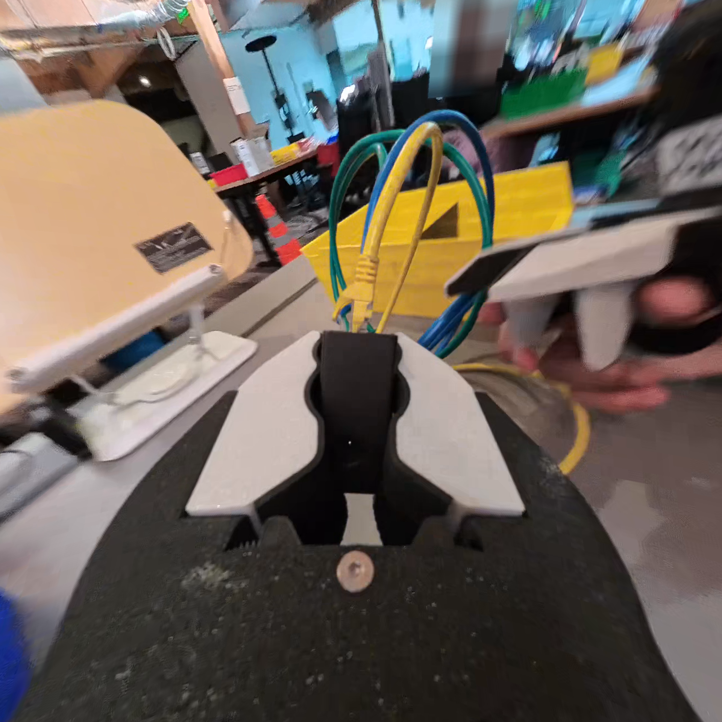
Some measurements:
Q1. What's nearer the camera in this picture, the surface at <704, 51> or the surface at <254, 159>?
A1. The surface at <704, 51>.

Q2. What's nearer the camera in this picture, the surface at <267, 301> or the surface at <590, 150>?
A2. The surface at <267, 301>.

Q3. What's nearer the camera in this picture, the surface at <158, 229> or the surface at <637, 460>?
A3. The surface at <637, 460>.

Q4. The surface at <642, 456> — depth in meters?
A4. 0.195 meters.

